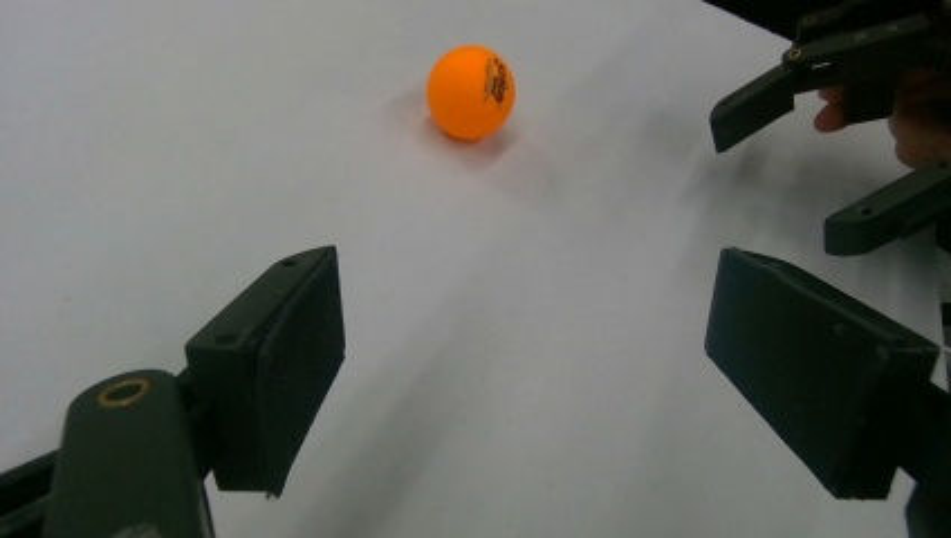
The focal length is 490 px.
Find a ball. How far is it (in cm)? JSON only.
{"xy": [472, 93], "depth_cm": 20.3}
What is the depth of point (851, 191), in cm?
27.2
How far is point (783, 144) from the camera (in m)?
0.284
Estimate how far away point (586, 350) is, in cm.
18.0
